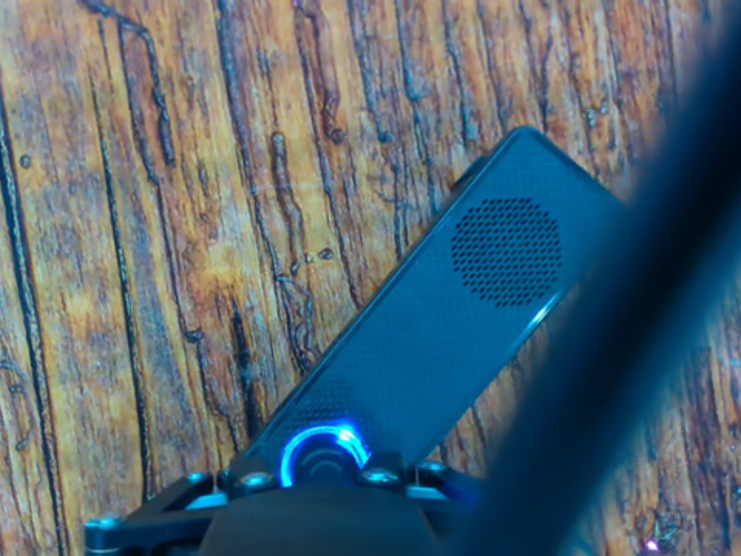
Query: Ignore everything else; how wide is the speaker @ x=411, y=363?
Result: 0.06 metres
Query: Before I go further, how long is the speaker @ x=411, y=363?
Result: 0.14 metres
